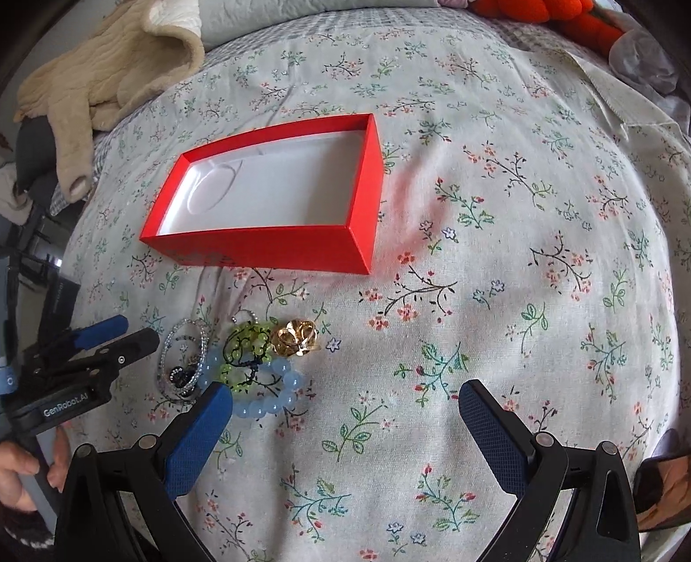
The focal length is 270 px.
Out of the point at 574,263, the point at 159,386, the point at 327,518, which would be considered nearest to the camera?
the point at 327,518

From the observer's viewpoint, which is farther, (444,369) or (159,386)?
(159,386)

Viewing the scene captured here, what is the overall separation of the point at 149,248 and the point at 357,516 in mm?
312

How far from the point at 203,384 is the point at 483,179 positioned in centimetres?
26.2

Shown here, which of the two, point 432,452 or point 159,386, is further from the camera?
point 159,386

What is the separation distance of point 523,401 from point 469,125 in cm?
22.7

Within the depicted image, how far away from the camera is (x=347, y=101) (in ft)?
0.84

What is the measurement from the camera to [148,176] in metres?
0.31

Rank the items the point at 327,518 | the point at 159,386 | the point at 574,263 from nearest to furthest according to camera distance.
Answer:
the point at 327,518 → the point at 574,263 → the point at 159,386

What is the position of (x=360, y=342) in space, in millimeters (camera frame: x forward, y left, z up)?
(162, -9, -37)

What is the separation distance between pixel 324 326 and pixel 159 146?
45.7cm

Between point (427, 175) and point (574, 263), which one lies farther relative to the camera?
point (427, 175)

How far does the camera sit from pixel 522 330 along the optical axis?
0.14 meters

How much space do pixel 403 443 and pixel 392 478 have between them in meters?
0.02

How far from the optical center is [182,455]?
5.7 centimetres

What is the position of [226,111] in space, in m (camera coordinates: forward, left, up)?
(0.335, 0.185, 0.270)

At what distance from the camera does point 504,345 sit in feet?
0.46

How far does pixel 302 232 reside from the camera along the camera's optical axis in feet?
0.43

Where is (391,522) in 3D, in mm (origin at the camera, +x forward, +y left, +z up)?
(111, -28, -141)

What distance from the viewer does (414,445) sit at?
0.13 metres

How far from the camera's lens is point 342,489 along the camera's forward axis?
0.12 meters

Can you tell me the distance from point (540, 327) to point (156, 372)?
303 mm

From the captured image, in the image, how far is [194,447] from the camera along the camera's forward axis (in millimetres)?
65
